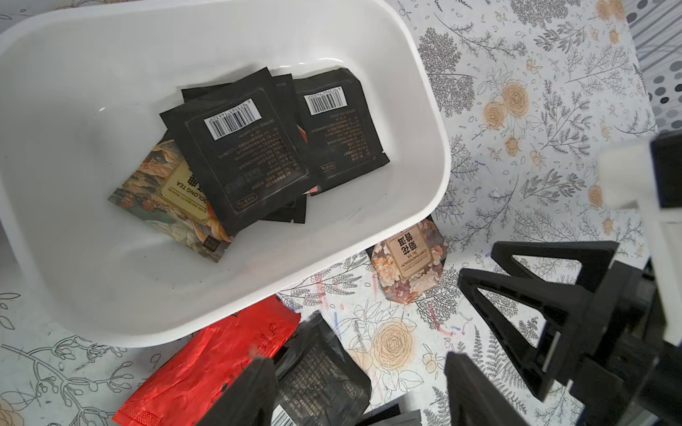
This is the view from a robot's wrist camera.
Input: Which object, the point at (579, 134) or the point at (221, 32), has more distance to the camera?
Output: point at (579, 134)
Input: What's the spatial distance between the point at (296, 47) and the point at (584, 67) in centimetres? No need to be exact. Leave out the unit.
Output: 39
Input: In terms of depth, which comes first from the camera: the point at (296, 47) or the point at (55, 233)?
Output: point at (55, 233)
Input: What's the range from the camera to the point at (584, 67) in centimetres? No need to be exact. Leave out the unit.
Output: 36
